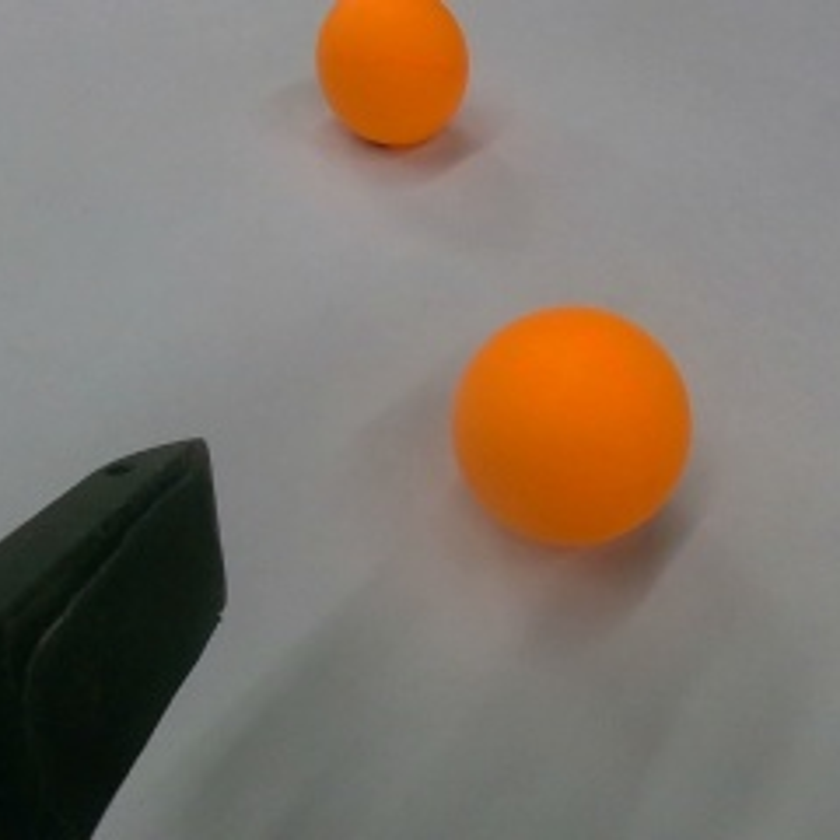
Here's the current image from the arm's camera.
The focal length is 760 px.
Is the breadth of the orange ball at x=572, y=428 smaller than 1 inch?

no

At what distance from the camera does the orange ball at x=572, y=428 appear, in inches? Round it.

4

